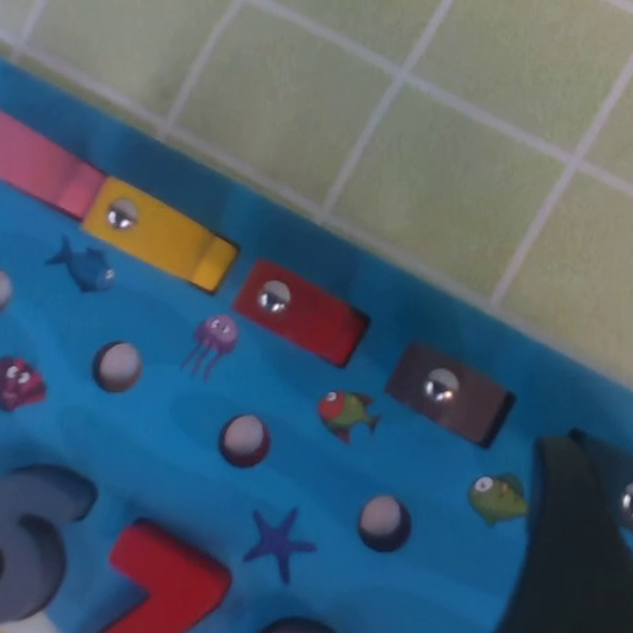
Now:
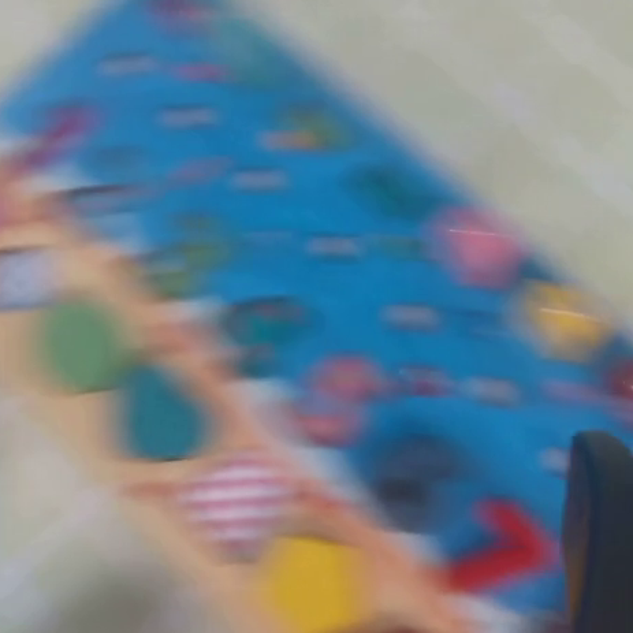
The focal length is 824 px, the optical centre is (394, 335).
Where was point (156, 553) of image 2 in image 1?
out of view
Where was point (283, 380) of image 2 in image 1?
out of view
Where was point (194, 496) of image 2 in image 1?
out of view
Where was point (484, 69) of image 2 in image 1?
out of view
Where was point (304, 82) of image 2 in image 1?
out of view
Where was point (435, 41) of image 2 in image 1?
out of view
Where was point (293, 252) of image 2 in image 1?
out of view
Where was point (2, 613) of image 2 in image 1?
out of view
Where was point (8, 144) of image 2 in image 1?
out of view
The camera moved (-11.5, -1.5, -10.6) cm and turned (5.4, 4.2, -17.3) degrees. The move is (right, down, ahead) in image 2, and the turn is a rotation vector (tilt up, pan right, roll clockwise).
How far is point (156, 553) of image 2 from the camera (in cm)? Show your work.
In image 1: out of view, so can't triangulate
Depth ~ 30.4 cm
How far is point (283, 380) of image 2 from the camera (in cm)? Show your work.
In image 1: out of view, so can't triangulate
Depth ~ 31.6 cm
